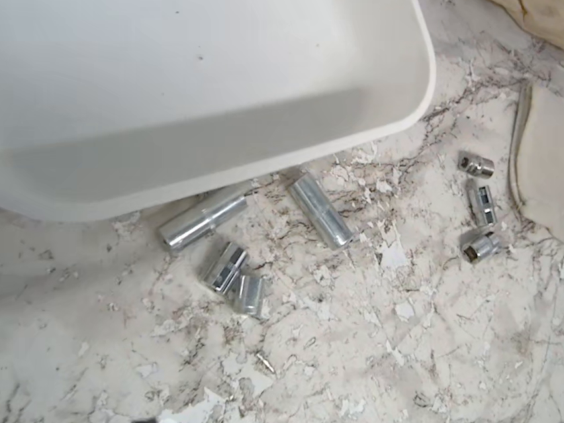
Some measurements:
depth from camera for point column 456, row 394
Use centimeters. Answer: Relative to the camera, point column 456, row 394 sits at a depth of 30.6 cm.
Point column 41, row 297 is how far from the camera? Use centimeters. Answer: Seen from the camera, point column 41, row 297 lies at a depth of 23.5 cm.
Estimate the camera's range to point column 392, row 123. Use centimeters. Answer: Relative to the camera, point column 392, row 123 sits at a depth of 24.4 cm.
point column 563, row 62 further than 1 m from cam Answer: nope
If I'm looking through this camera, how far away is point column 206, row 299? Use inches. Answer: The camera sees point column 206, row 299 at a depth of 10.3 in.
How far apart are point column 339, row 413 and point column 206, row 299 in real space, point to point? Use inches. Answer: Point column 206, row 299 lies at a distance from point column 339, row 413 of about 4.1 in.
